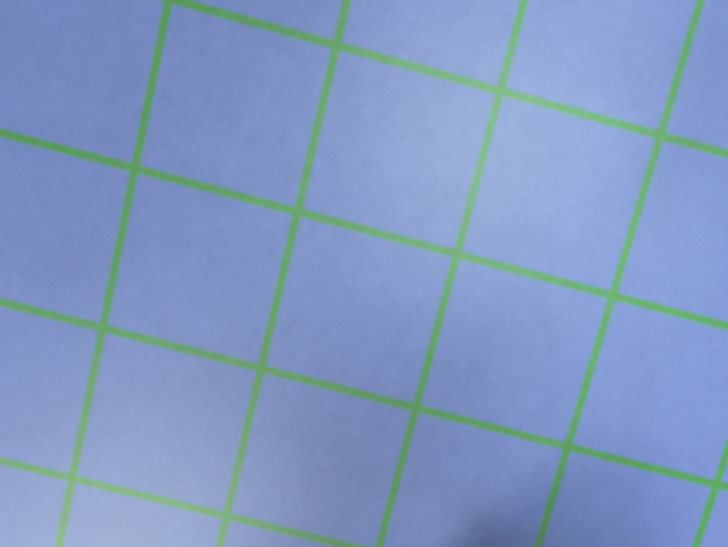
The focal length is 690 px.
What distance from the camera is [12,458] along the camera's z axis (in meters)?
0.27

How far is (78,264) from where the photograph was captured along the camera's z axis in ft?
0.86

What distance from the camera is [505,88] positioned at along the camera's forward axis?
243 millimetres

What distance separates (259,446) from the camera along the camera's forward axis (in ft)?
0.85

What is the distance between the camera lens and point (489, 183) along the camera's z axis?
0.24 metres

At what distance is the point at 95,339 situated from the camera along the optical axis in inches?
10.41

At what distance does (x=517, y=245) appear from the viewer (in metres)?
0.25

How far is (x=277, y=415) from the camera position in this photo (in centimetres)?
25.9

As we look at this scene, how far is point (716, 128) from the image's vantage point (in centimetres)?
23.6
